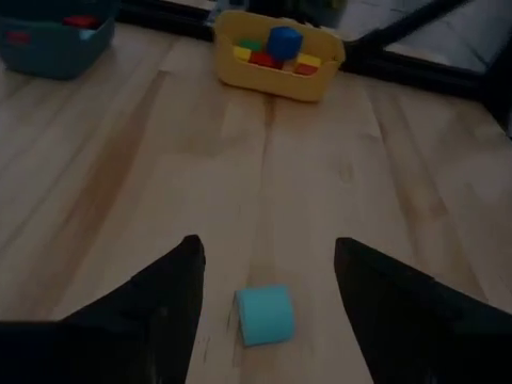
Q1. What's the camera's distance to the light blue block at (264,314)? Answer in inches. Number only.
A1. 8.0

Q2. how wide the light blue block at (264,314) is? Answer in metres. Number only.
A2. 0.033

